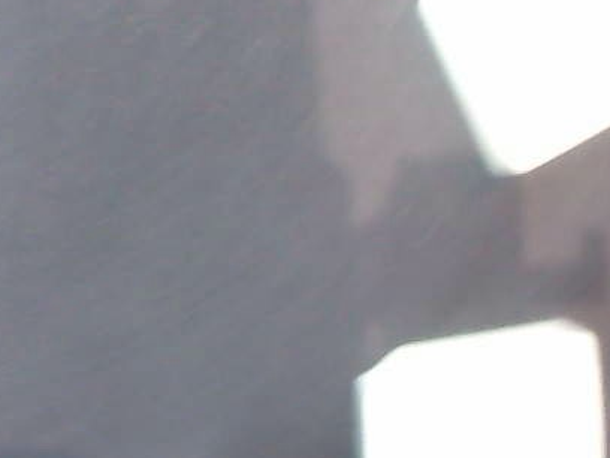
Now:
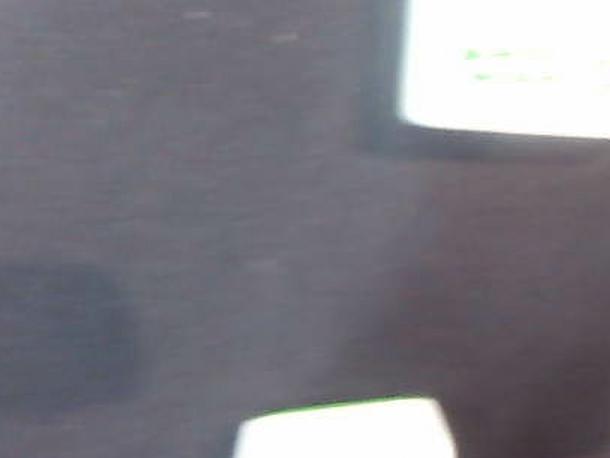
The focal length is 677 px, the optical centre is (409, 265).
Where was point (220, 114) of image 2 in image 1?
out of view
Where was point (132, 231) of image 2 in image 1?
[128, 45]
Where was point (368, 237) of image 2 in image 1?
[316, 29]
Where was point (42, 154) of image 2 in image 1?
out of view
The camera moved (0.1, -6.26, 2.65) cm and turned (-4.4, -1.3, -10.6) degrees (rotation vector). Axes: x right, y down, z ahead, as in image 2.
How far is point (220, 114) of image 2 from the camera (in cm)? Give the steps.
In image 1: out of view, so can't triangulate
Depth ≈ 11.5 cm
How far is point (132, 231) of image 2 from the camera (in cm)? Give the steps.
In image 1: (128, 45)
Lens distortion: small
Without the rotation = (128, 45) rotated by (4.4, 1.3, 10.6) degrees = (188, -60)
Parallax in y = -60 − 231 = -291 px
Pixels from centre = -60 − 265 = -325 px
Depth = (focal length × move down − pixels from centre × move ahead) ÷ parallax = (677 × (-6.26) − (-325) × 2.65) ÷ (-291) = (-4238.02 − (-861.25)) ÷ (-291) = -3376.77 ÷ (-291) = 11.6 cm
